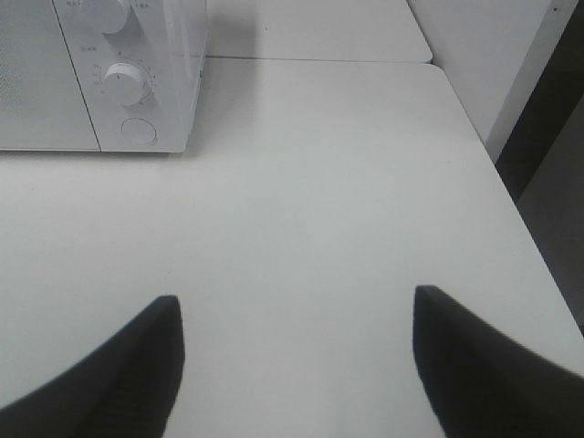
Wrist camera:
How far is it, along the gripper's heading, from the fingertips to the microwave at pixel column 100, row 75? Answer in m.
0.354
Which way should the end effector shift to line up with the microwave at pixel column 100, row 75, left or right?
left
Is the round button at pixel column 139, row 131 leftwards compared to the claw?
Yes
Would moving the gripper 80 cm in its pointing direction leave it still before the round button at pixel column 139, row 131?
No
